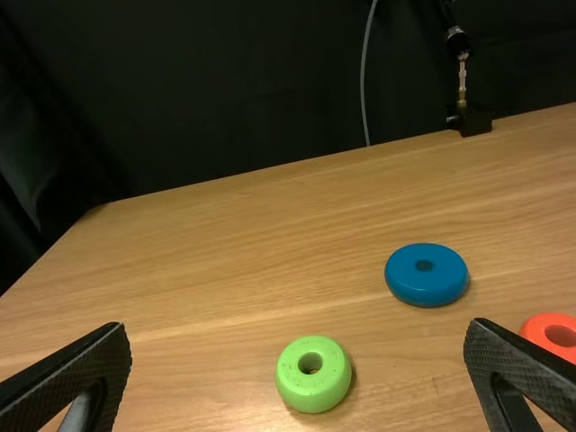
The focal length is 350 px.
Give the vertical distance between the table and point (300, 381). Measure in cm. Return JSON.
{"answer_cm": 2.0}
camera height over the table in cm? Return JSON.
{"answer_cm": 22.3}
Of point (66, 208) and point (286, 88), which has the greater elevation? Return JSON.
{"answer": "point (286, 88)"}
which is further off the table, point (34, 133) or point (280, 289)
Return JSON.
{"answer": "point (34, 133)"}
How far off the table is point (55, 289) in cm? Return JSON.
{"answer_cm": 0.0}
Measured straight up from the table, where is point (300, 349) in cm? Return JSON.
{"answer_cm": 2.0}
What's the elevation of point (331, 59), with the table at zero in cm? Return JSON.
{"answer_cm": 13.6}
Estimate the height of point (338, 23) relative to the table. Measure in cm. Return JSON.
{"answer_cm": 19.0}
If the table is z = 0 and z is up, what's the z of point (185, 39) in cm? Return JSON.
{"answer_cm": 22.4}
